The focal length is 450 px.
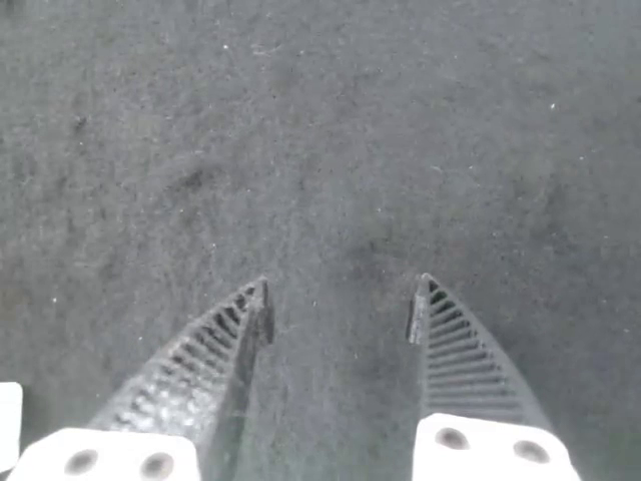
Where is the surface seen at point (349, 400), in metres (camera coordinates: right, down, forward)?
(0.011, 0.054, 0.147)

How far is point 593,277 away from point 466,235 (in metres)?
0.040

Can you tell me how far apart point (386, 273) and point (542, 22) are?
0.342 ft

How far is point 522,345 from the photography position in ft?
0.466

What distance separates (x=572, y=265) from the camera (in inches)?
5.66

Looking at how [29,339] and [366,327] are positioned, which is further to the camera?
[29,339]

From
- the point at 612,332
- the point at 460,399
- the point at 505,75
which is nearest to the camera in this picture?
the point at 460,399

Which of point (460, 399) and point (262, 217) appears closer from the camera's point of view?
point (460, 399)

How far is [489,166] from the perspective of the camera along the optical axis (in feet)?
0.505

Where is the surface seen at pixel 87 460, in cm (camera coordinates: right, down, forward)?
(-3.6, 3.6, 7.3)

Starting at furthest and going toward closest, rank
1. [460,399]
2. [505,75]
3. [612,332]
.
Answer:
1. [505,75]
2. [612,332]
3. [460,399]

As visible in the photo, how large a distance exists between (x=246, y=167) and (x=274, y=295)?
0.159ft

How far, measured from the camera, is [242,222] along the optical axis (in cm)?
16.5

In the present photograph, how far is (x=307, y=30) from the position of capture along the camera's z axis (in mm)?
175

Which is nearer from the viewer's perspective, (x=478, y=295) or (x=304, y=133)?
(x=478, y=295)

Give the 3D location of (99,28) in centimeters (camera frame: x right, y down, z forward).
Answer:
(-9.0, -8.6, 19.1)

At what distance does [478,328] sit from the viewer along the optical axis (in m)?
0.105

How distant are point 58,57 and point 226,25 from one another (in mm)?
74

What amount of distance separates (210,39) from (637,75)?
154mm

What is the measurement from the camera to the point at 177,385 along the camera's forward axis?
90 mm

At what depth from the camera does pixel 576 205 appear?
0.482 ft

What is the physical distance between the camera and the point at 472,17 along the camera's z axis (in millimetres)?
165

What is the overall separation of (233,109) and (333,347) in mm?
95
